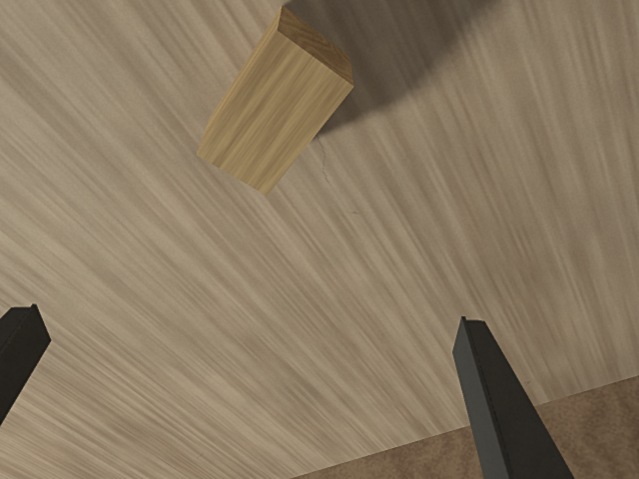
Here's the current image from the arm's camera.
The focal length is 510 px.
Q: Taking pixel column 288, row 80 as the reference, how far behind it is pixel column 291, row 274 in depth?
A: 8.9 cm
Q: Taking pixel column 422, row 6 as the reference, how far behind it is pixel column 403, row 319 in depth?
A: 9.5 cm
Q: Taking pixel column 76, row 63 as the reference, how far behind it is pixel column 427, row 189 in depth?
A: 3.4 cm
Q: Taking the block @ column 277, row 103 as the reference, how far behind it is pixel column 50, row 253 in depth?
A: 7.5 cm
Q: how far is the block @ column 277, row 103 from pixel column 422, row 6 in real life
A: 6.0 cm
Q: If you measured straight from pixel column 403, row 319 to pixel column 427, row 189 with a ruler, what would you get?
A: 8.1 cm
